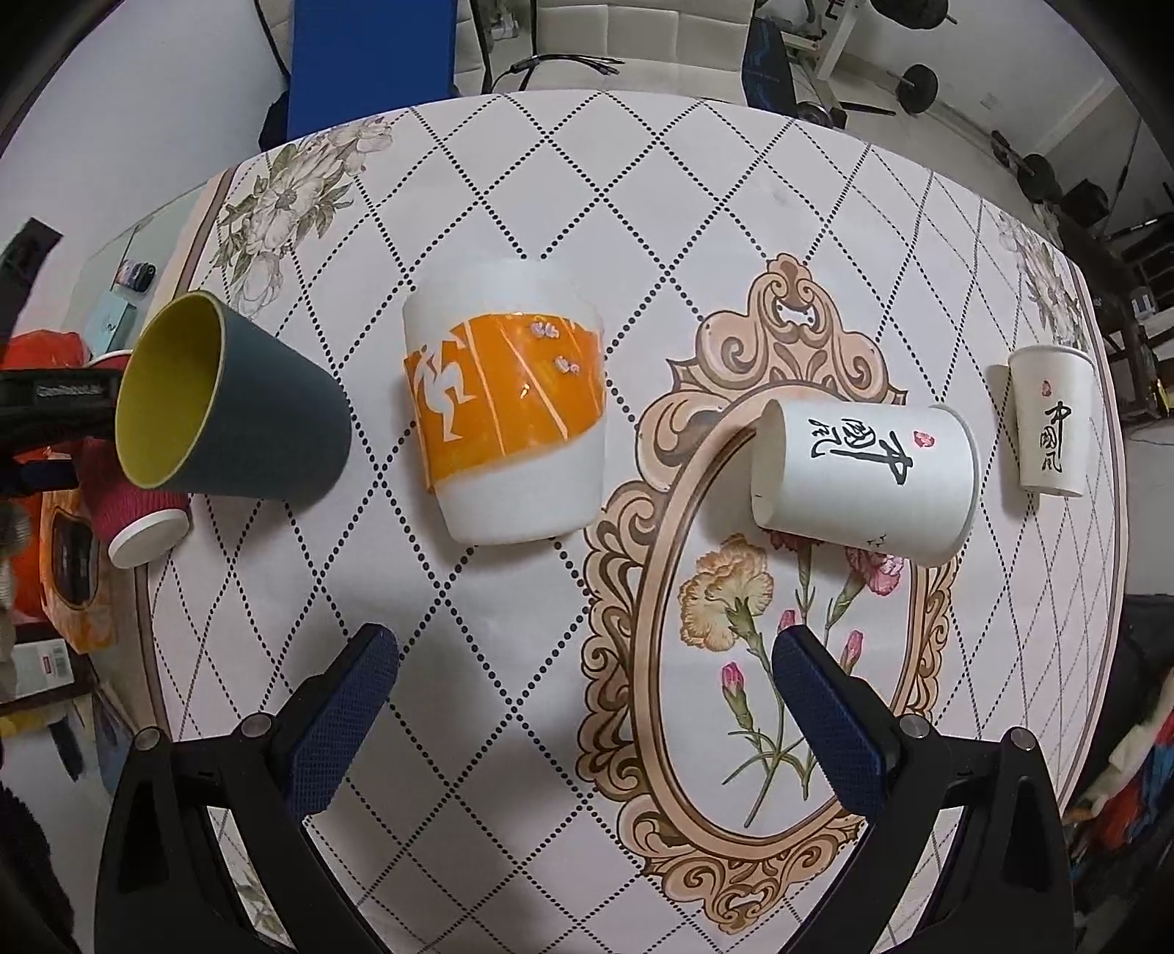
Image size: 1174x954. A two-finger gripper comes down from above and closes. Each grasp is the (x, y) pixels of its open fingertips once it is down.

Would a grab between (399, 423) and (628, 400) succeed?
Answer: Yes

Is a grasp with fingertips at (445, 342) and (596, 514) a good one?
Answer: No

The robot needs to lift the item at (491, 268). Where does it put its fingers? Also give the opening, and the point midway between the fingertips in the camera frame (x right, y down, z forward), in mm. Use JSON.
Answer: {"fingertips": [[395, 433], [635, 396]], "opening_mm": 89, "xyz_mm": [-26, -30, 159]}

